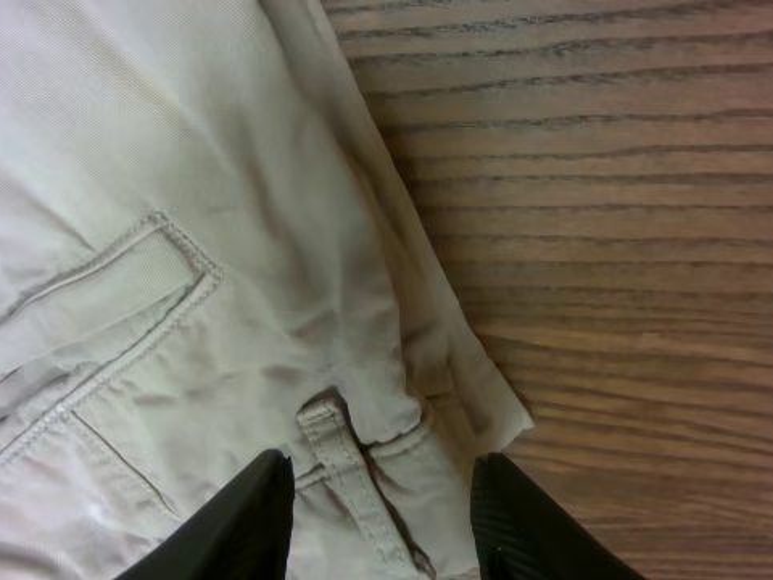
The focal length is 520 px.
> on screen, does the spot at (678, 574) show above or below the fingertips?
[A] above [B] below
B
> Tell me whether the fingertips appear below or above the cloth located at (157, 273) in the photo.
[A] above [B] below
B
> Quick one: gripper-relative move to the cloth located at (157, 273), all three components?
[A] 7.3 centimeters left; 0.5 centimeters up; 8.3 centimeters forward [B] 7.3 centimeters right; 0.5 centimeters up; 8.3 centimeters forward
A
